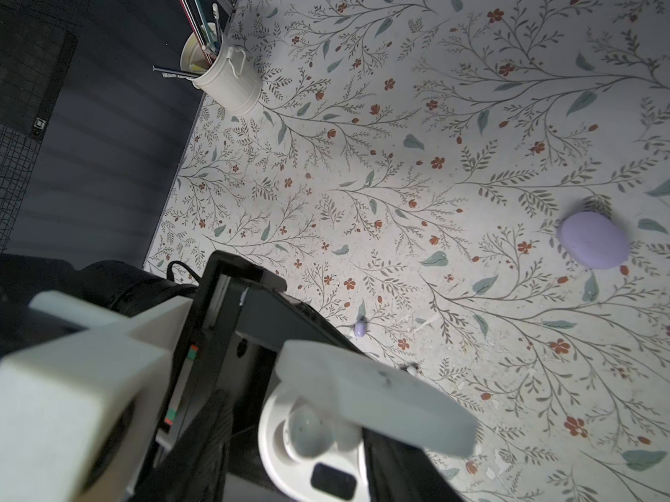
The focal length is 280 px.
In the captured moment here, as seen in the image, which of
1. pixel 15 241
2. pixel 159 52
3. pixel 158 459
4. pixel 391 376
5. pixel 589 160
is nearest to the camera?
pixel 391 376

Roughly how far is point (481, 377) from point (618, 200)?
0.23m

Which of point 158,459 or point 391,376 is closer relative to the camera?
point 391,376

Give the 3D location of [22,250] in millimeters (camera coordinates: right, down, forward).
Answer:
(-563, -1, 438)

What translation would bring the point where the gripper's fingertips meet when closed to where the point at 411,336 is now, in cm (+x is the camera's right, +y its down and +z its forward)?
(11.1, 5.7, 30.2)

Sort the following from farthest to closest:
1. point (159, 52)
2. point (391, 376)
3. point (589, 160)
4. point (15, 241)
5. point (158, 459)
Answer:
1. point (159, 52)
2. point (15, 241)
3. point (589, 160)
4. point (158, 459)
5. point (391, 376)

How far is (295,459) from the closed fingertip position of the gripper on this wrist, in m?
0.02

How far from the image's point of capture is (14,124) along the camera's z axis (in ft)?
1.00

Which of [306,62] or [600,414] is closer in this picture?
[600,414]

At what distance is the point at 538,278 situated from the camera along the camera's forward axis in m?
0.36

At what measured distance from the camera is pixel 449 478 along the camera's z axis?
367mm

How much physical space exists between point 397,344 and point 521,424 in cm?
14.9

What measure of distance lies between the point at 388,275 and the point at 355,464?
32.6 centimetres

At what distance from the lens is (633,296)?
33.3 centimetres

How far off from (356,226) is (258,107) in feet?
0.99

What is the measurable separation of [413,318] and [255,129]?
0.42 meters

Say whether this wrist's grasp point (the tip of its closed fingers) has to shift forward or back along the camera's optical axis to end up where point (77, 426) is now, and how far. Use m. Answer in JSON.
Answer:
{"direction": "back", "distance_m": 0.053}

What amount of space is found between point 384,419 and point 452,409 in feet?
0.06

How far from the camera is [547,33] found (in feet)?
1.25

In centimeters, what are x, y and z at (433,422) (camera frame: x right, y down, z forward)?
(2.5, 4.1, 7.7)

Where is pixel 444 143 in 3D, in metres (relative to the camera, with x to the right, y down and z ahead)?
(0.147, -0.138, 0.409)

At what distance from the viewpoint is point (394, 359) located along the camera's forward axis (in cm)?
40.1

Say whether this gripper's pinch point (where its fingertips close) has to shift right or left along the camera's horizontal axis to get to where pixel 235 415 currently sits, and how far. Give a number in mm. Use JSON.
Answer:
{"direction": "left", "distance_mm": 34}

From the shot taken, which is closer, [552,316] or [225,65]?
[552,316]

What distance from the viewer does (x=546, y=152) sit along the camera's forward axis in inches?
14.56

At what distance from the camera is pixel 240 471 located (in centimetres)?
10.3

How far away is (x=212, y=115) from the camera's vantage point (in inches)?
22.54
